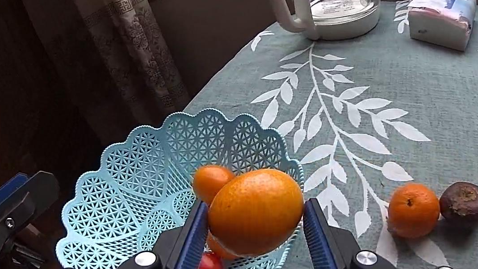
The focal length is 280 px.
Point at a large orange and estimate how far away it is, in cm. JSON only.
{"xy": [257, 211], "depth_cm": 11.0}
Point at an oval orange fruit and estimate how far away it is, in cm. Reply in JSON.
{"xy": [209, 178], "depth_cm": 23.5}
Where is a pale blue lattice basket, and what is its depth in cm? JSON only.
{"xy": [140, 195], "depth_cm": 26.7}
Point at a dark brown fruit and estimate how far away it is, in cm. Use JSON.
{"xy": [463, 203], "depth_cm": 15.1}
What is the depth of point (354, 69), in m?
0.33
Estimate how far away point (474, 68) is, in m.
0.26
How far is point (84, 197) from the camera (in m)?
0.23
